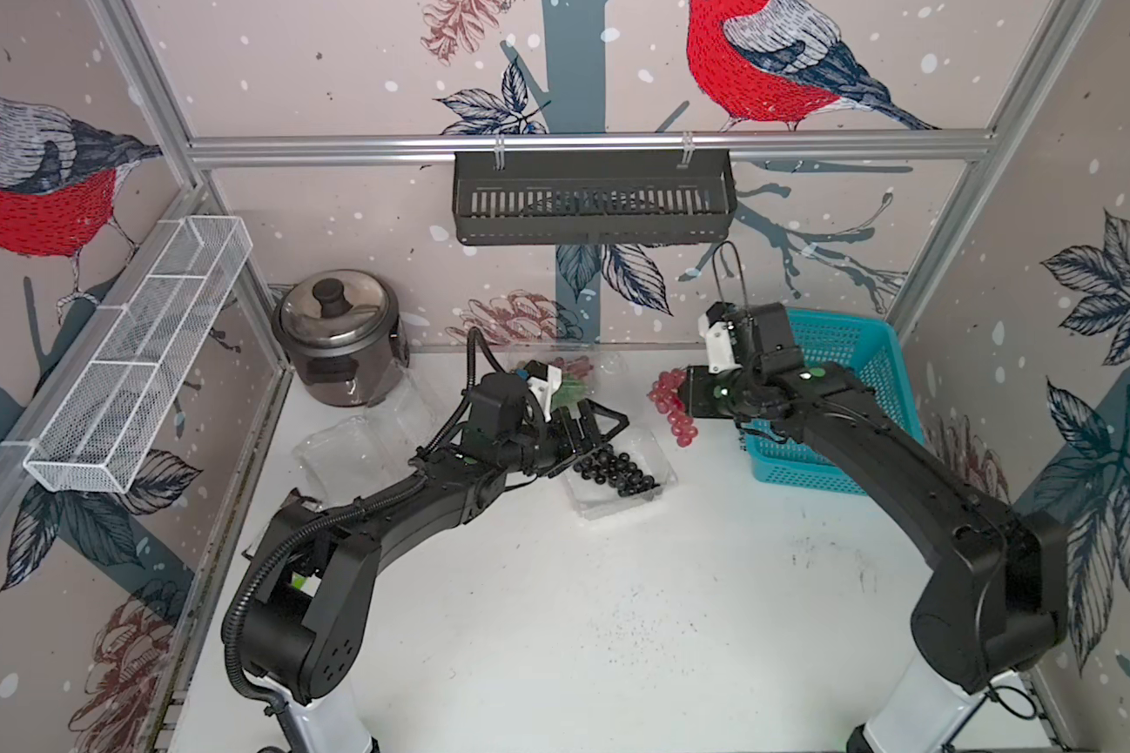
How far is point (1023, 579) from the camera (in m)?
0.51
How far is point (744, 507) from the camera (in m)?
1.01
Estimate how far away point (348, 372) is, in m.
1.03
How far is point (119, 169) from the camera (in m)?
0.84
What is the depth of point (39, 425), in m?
0.66
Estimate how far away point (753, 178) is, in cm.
101.8
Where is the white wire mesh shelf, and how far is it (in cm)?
(93, 431), 72.1 cm
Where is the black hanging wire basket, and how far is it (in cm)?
(529, 201), 108.3 cm
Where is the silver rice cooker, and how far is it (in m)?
(343, 335), 1.015 m
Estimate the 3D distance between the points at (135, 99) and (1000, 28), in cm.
116.9
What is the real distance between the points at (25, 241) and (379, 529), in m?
0.54
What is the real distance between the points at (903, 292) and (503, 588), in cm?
89.8
